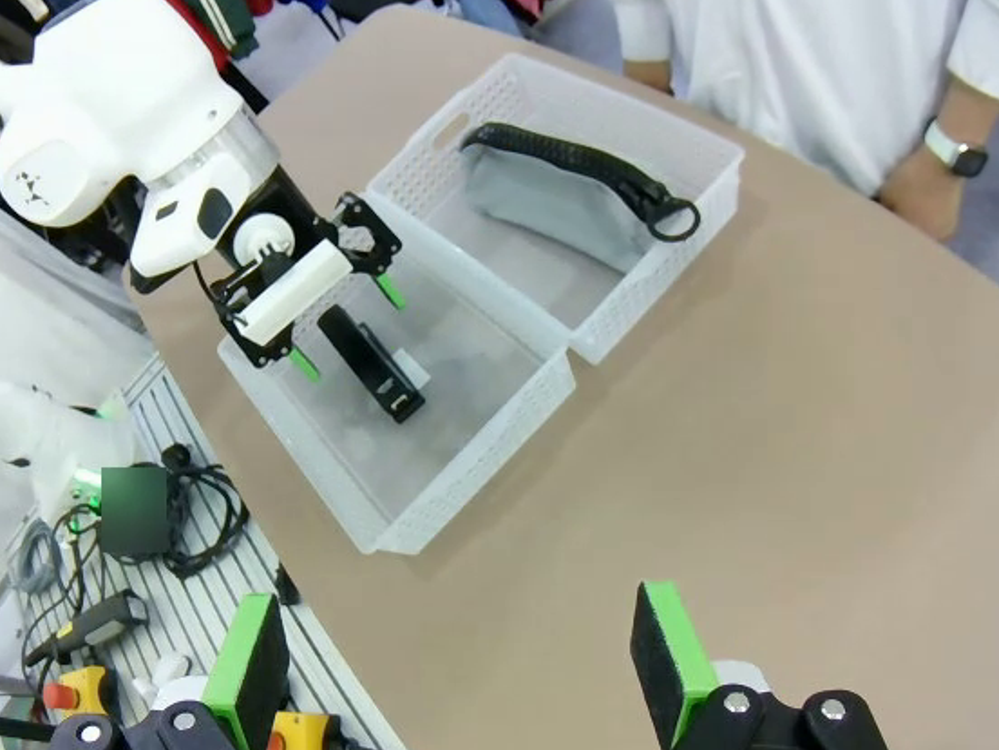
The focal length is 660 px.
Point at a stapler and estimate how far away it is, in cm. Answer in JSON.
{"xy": [370, 365], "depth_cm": 56.8}
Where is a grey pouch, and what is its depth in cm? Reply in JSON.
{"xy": [567, 212], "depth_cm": 54.9}
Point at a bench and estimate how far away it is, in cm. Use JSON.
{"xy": [813, 439], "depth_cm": 42.8}
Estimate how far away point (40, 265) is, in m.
1.854
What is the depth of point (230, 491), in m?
0.815
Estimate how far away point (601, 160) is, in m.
0.479
